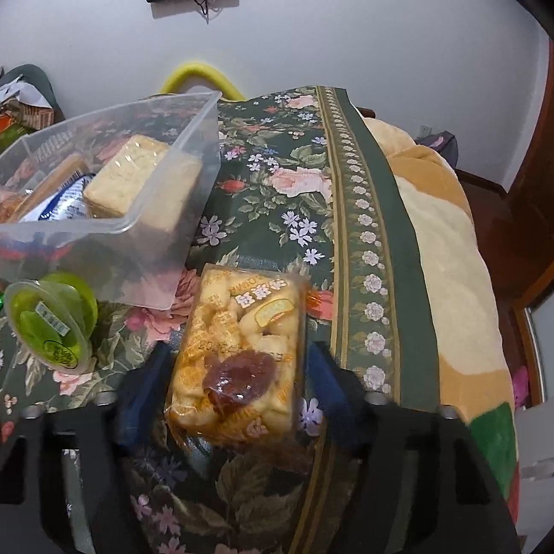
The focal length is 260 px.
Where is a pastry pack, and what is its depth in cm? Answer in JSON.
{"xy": [241, 354], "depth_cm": 9.2}
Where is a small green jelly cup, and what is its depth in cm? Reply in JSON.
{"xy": [50, 320], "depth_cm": 9.8}
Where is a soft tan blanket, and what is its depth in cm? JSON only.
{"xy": [447, 239], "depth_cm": 16.0}
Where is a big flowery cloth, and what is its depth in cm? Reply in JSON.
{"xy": [281, 205], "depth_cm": 18.6}
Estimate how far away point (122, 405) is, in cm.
7.0
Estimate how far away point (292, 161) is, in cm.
23.0
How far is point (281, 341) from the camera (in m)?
0.093
